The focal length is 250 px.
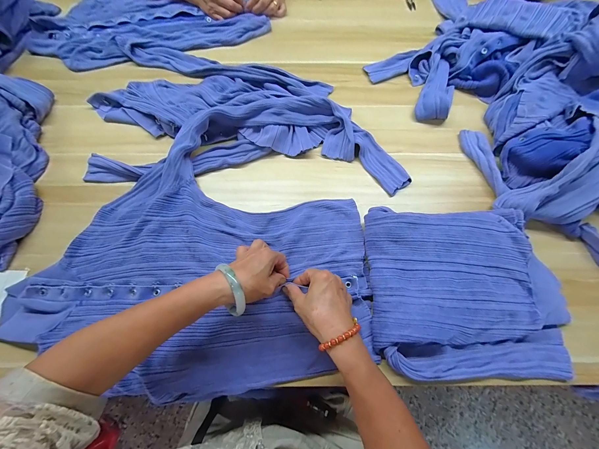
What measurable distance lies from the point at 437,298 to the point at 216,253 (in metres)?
0.365

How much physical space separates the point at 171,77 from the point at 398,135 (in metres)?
0.556

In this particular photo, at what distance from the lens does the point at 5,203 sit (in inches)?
16.82

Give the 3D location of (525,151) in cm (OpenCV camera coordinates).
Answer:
(41.5, -13.4, 46.4)

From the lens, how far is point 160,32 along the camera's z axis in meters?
0.646

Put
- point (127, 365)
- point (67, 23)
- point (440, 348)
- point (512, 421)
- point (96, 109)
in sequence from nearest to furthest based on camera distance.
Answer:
point (127, 365), point (440, 348), point (96, 109), point (67, 23), point (512, 421)

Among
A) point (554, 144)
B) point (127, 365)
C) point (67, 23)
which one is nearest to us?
point (127, 365)

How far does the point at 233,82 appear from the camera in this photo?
1.888ft

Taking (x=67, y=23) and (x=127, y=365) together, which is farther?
(x=67, y=23)

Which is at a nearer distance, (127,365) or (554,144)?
(127,365)

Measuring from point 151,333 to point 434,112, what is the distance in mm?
628

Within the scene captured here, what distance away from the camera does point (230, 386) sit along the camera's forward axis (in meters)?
0.358

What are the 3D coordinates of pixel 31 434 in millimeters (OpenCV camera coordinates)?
(-226, 176, 212)

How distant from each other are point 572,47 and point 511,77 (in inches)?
4.00

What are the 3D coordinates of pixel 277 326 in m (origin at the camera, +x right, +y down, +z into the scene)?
(-0.034, 0.158, 0.391)

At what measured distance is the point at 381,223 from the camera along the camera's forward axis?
1.343ft

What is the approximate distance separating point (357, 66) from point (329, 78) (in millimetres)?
92

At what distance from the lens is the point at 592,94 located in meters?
0.512

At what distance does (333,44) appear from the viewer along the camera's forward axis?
0.676 metres

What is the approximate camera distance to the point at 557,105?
49.5 cm

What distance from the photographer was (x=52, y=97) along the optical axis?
0.564 metres

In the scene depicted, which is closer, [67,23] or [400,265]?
[400,265]

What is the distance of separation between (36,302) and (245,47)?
685 millimetres
